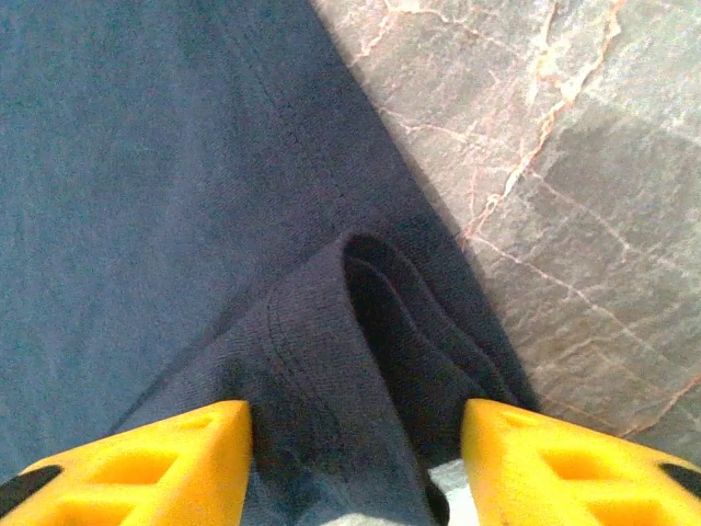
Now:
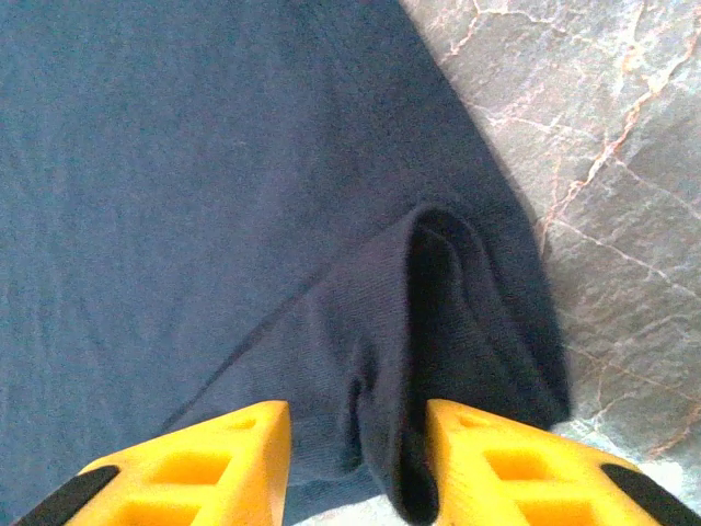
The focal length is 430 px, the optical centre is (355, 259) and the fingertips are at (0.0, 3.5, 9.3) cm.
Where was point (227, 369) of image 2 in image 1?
[149, 395]
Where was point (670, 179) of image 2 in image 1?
[586, 193]
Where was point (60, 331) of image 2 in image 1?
out of view
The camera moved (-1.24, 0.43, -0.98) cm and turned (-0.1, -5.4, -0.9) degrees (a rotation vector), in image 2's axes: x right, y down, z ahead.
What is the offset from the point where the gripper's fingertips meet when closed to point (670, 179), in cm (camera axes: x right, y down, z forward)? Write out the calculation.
Match in image 1: (586, 193)
Lens distortion: small, but the parallax is too slight for a reliable depth
Depth by eye: about 8.5 cm
Right of the camera = (x - centre x) * depth / focal length = (670 - 355) * 8.5 / 430 = 6.2 cm
Down from the camera = (y - centre y) * depth / focal length = (179 - 259) * 8.5 / 430 = -1.6 cm
From the fingertips = (right, down, depth) - fingertips = (6.2, -1.6, 8.5) - (0.0, 3.5, 9.3) = (6.2, -5.1, -0.8) cm
If I closed now, would that point be between the fingertips? no
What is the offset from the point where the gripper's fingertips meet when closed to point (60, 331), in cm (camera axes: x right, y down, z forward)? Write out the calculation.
Match in image 1: out of view, so can't triangulate
Depth by eye: about 23.7 cm
Right of the camera = (x - centre x) * depth / focal length = (60 - 355) * 23.7 / 430 = -16.3 cm
Down from the camera = (y - centre y) * depth / focal length = (331 - 259) * 23.7 / 430 = 4.0 cm
From the fingertips = (right, down, depth) - fingertips = (-16.3, 4.0, 23.7) - (0.0, 3.5, 9.3) = (-16.3, 0.5, 14.4) cm
If I closed now, would that point be between the fingertips? no
